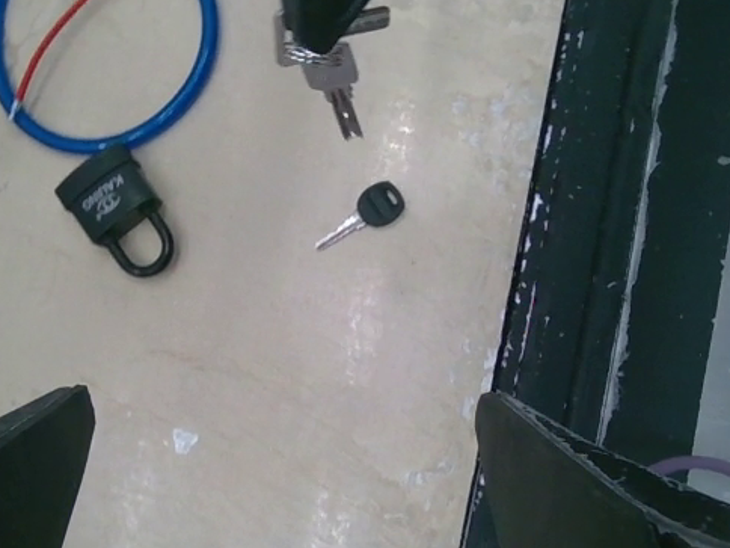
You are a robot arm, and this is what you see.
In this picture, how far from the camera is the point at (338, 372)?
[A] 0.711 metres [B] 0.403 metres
[B]
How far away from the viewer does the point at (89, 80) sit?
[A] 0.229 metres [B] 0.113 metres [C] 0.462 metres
[C]
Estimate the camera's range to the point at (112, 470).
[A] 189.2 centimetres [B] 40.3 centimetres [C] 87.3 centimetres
[B]
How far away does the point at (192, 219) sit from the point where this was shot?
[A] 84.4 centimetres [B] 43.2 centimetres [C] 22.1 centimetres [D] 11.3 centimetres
[B]
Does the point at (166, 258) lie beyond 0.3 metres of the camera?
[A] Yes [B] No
[A]
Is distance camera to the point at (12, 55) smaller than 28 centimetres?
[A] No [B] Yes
[A]
